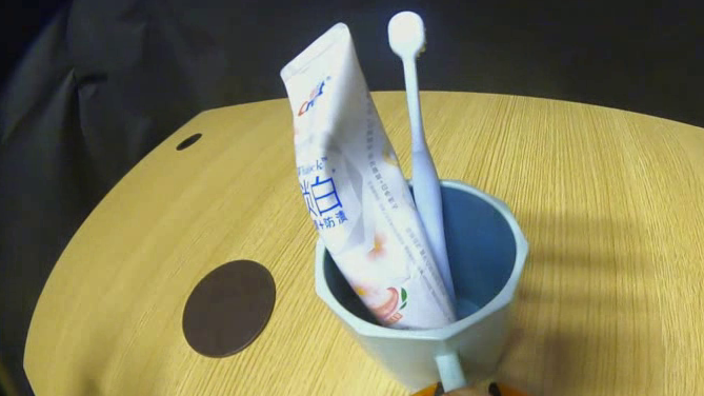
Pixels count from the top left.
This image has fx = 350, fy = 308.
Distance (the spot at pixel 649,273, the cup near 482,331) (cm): 17
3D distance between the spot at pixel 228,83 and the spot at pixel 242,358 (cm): 52
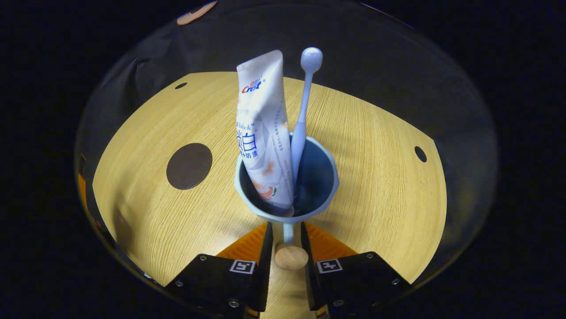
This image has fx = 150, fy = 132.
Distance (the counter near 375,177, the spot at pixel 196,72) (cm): 78
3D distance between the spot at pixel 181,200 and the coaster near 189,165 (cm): 7
